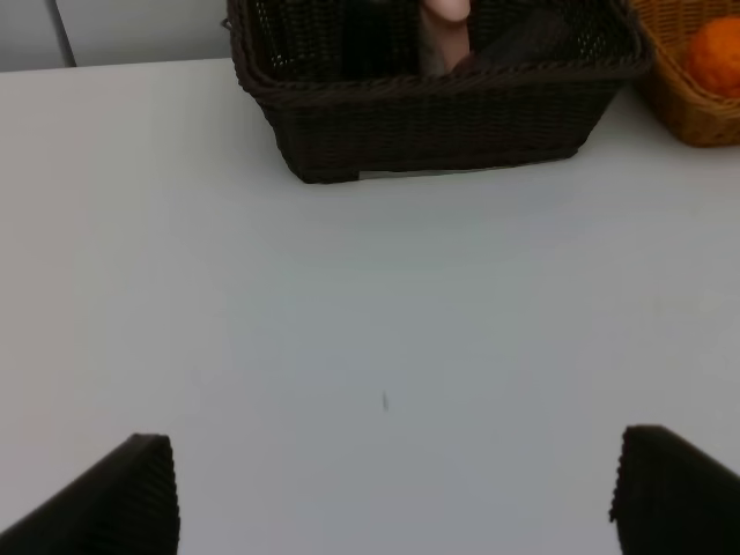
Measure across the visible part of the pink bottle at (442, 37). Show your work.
True size ≈ 3.8 cm
Edges: (421, 37), (468, 37)
Size in the image = 468 - 421 = 47 px
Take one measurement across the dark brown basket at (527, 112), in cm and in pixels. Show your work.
True size ≈ 26.1 cm
Edges: (246, 91), (616, 91)
Size in the image = 616 - 246 = 370 px
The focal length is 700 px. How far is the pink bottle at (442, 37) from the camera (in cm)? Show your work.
Depth = focal length * true size / size in the image = 700 * 3.8 / 47 = 56.6 cm
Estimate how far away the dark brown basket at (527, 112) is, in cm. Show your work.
Depth = focal length * true size / size in the image = 700 * 26.1 / 370 = 49.4 cm
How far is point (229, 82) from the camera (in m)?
0.63
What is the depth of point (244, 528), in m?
0.38
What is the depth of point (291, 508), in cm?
38.3
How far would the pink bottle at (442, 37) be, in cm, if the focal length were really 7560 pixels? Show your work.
Depth = focal length * true size / size in the image = 7560 * 3.8 / 47 = 611.2 cm
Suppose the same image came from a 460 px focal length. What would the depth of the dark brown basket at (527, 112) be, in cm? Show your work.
Depth = focal length * true size / size in the image = 460 * 26.1 / 370 = 32.4 cm
